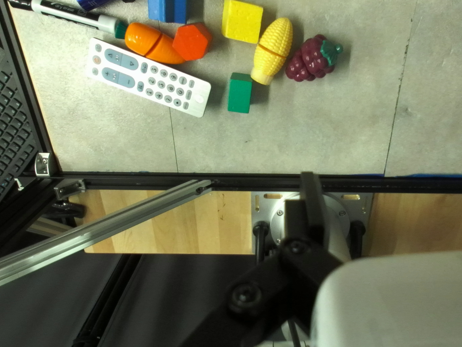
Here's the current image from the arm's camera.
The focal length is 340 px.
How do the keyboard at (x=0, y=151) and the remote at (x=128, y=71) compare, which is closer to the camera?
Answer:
It looks like the remote is nearer.
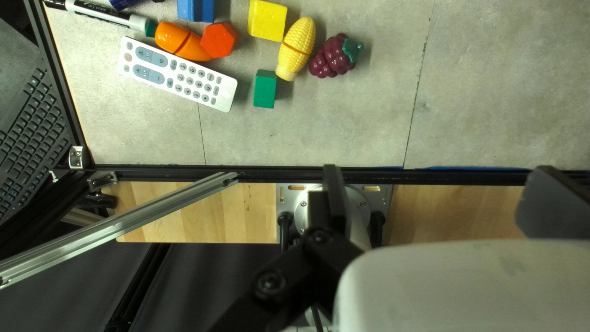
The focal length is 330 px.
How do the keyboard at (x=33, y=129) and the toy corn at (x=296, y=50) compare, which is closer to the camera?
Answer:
It looks like the toy corn is nearer.
